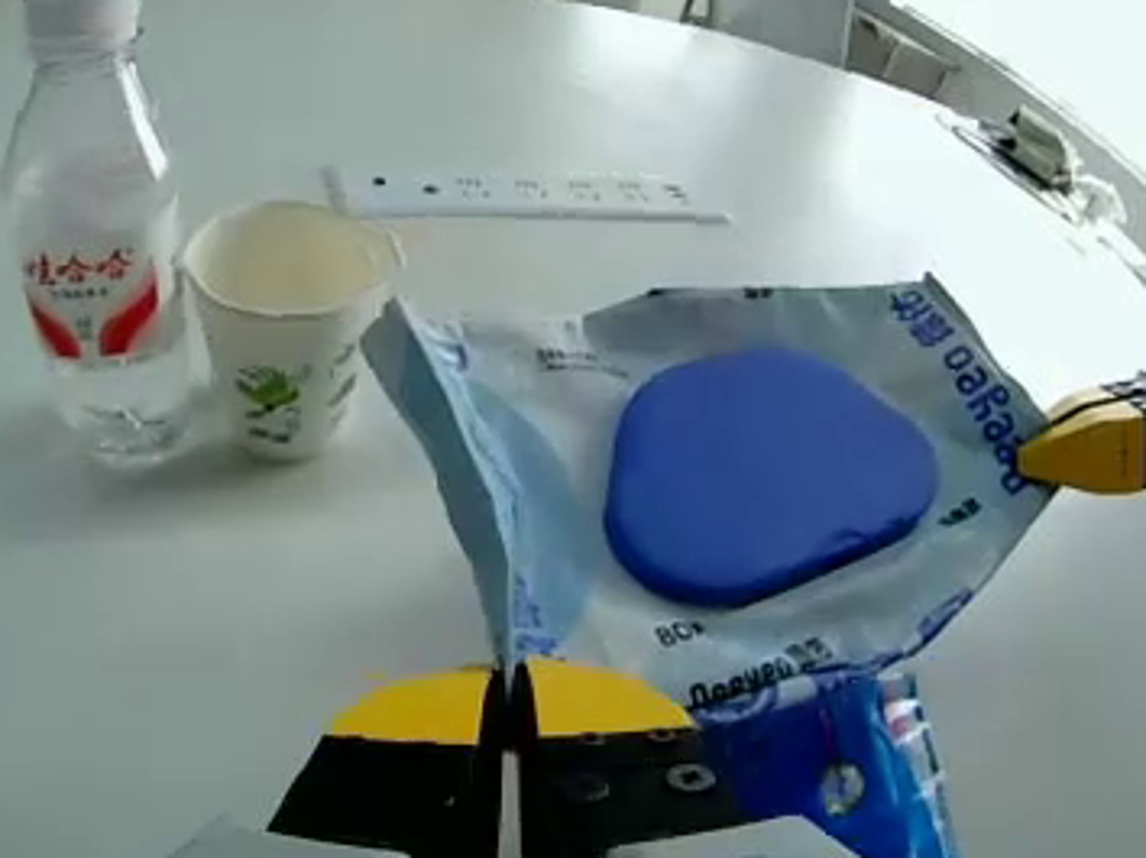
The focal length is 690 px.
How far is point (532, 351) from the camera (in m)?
0.18
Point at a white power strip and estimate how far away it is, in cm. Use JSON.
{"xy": [370, 192], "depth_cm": 41.2}
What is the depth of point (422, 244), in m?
0.38
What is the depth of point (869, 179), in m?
0.69
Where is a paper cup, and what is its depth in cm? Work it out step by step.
Location: (289, 280)
Endpoints: (233, 423), (311, 207)
Size in pixels = √((311 - 233)² + (423 - 207)²) = 230 px
Real size ≈ 8.5 cm
Distance from the camera = focal length · real size / size in pixels = 690 · 8.5 / 230 = 25.5 cm
